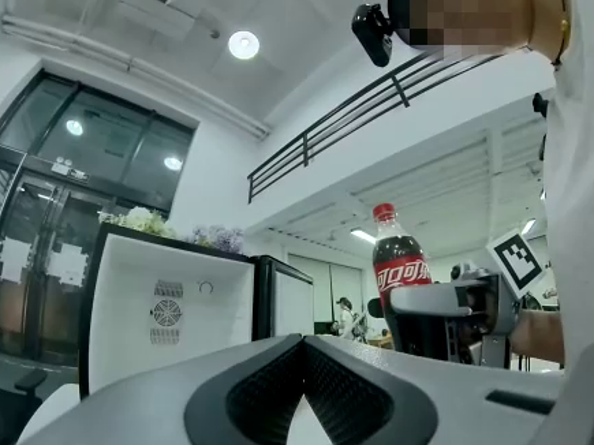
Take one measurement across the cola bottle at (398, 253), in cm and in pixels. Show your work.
Actual span ≈ 6.0 cm
Endpoints: (373, 259), (421, 248)
Span in the image = sqrt((421 - 373)^2 + (259 - 248)^2) = 49 px
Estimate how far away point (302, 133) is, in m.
3.110
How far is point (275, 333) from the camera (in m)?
0.523
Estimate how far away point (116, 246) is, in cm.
37.5
